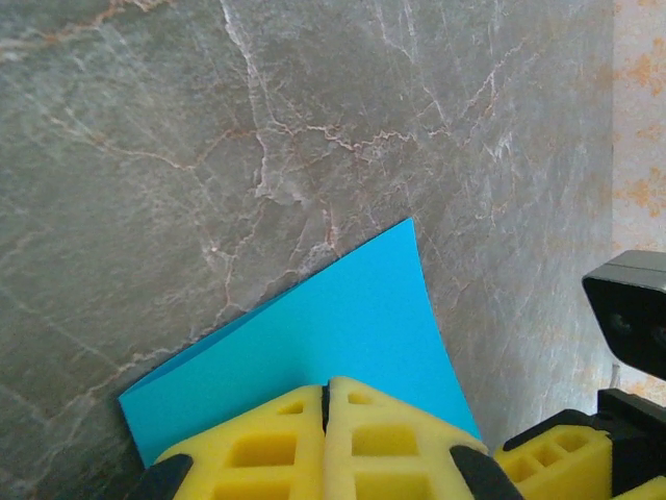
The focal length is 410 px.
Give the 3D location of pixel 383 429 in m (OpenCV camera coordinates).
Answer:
(0.010, 0.031, 0.071)

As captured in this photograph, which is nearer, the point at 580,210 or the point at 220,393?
the point at 220,393

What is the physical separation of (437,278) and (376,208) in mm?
45

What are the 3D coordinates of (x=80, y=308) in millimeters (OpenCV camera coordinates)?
(-37, 9, 61)

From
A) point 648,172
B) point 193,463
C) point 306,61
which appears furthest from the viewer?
point 648,172

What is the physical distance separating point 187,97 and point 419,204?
0.08m

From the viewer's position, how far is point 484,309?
180mm

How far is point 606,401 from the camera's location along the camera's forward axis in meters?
0.18

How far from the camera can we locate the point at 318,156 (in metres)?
0.10

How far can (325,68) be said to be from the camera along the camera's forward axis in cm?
9.8

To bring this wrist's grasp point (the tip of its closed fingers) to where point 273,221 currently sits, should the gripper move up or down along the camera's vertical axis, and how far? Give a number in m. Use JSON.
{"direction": "up", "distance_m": 0.041}

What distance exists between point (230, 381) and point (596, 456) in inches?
5.71

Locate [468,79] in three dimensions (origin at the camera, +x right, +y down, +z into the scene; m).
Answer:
(0.055, -0.067, 0.160)

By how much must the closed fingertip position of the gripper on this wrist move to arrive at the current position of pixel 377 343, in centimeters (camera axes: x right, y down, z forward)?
(1.3, -0.8, 2.4)

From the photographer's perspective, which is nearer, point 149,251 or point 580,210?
point 149,251

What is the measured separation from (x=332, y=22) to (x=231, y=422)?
3.63 inches

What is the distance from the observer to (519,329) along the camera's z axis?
221 mm

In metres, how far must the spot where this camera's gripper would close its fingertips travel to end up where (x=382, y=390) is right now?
0.03

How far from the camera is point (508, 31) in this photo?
190 mm

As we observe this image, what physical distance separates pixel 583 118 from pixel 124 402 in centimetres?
37.4

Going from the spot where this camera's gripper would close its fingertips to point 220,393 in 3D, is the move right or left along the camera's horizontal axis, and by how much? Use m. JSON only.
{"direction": "left", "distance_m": 0.022}

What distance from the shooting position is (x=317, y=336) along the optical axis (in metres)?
0.10

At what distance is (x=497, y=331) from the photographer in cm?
19.5

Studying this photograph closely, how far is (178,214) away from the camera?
7.2 cm

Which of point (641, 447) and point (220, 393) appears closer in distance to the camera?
point (220, 393)

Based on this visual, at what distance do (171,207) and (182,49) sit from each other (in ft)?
0.09

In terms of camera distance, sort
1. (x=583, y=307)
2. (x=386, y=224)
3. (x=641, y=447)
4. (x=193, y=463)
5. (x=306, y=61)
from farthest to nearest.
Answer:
(x=583, y=307), (x=641, y=447), (x=386, y=224), (x=306, y=61), (x=193, y=463)
